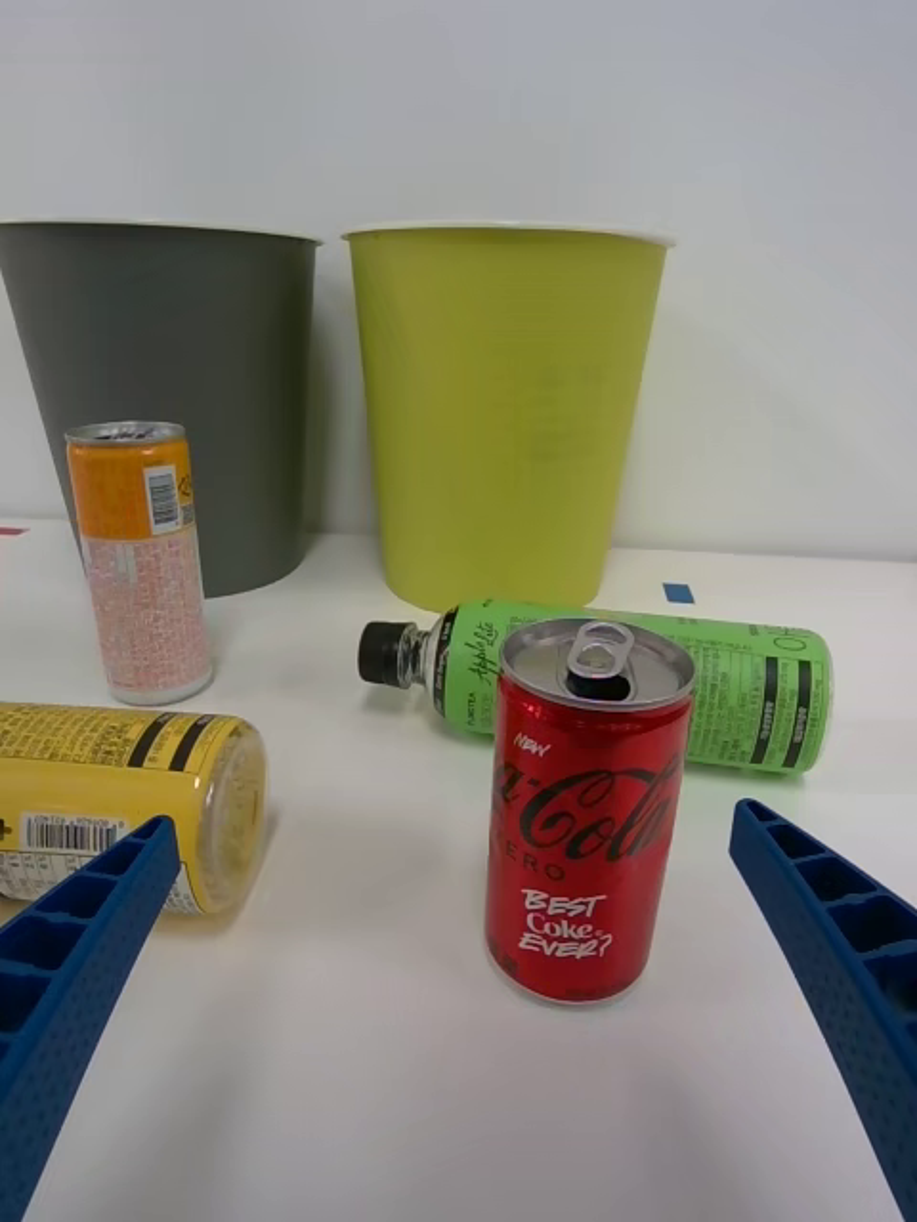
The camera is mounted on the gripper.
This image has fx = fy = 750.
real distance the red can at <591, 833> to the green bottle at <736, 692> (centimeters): 14.2
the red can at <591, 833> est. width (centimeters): 5.0
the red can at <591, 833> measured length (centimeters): 11.1
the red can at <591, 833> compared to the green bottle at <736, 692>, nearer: red can
